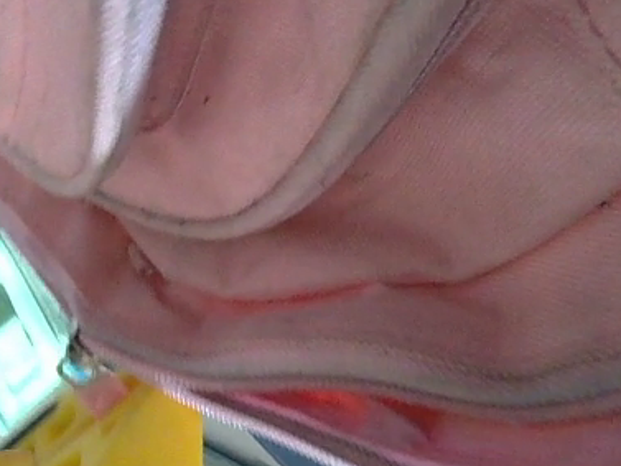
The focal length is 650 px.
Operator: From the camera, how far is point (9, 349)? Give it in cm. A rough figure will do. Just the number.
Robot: 56
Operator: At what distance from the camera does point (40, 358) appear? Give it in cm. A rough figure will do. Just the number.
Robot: 59
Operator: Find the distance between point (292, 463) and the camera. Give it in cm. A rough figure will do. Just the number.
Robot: 37
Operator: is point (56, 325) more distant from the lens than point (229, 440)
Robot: Yes.
